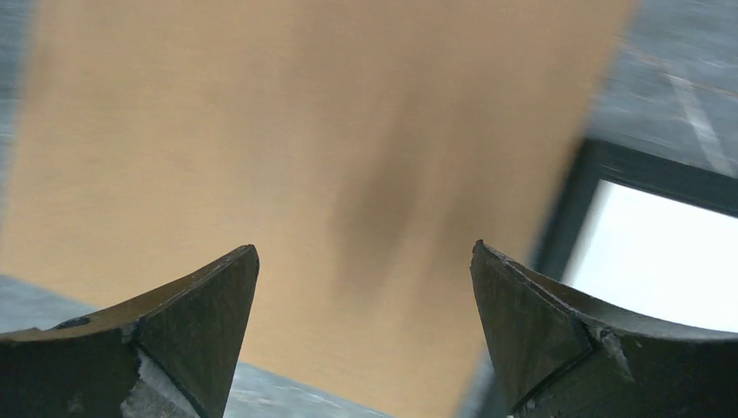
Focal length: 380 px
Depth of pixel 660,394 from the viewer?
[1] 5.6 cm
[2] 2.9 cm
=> 1
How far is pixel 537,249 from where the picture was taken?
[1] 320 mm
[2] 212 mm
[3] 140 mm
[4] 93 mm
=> 2
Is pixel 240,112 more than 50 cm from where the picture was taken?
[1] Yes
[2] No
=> 2
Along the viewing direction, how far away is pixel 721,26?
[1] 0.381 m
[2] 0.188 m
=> 2
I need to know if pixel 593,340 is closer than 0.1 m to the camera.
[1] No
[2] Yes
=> 2
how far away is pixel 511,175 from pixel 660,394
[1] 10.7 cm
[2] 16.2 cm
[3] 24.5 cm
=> 2
